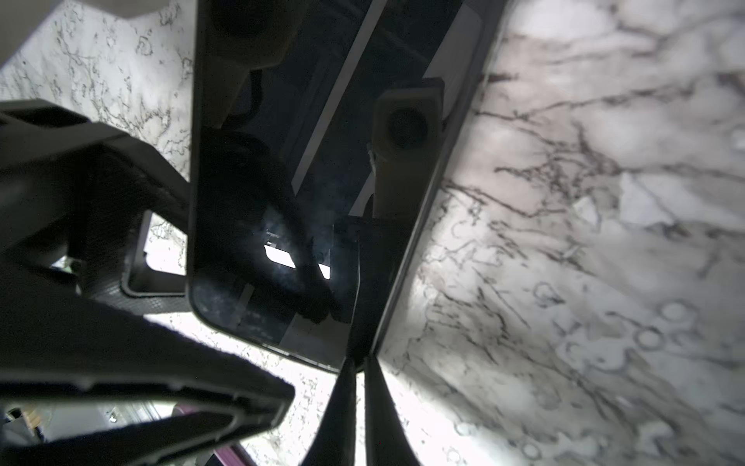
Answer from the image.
Euclidean distance, fingertips → the phone near column 335, row 88? 0.091 metres
